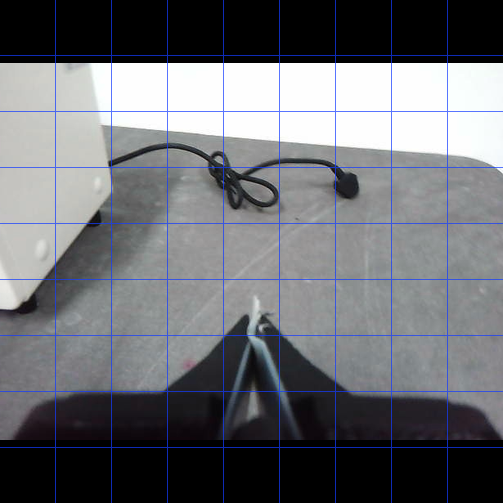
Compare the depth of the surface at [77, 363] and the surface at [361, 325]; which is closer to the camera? the surface at [77, 363]
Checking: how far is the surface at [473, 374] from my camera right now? 30.5 cm
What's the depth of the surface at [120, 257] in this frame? 39.9 cm
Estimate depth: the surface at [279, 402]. 8.1 cm
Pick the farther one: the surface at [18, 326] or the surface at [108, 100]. the surface at [108, 100]
